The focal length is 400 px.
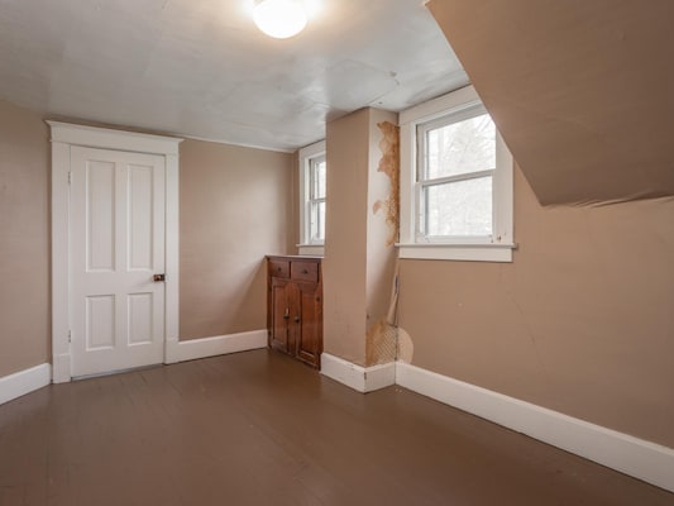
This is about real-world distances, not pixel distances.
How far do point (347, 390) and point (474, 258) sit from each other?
1398mm

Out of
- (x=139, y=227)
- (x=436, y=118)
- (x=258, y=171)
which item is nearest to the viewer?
(x=436, y=118)

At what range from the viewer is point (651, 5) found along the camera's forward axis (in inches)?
52.9

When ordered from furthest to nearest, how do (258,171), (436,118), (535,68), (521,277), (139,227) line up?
(258,171), (139,227), (436,118), (521,277), (535,68)

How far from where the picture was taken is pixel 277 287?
14.0ft

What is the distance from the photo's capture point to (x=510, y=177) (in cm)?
249

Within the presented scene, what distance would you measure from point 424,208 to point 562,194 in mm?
1053

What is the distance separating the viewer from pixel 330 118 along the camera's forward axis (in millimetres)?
3365

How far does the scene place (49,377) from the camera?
3.26m

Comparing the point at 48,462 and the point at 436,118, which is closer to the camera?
the point at 48,462

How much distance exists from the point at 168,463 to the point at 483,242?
224 centimetres

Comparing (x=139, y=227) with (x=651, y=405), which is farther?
(x=139, y=227)

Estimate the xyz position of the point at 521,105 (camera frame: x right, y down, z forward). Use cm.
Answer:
(88, -70, 193)

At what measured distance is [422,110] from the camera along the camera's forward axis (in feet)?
9.82

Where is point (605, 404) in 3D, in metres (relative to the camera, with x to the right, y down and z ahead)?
(1.39, 0.78, 2.11)

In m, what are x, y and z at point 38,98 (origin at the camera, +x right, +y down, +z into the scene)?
(-2.14, -1.11, 2.87)

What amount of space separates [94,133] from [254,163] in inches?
59.5

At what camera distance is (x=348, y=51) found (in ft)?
7.27

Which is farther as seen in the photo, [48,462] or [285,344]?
[285,344]

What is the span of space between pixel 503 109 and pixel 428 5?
0.61 m

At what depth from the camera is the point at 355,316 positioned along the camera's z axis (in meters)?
3.20

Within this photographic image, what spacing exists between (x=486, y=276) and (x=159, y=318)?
2.91 meters

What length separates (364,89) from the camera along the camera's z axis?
2.73m
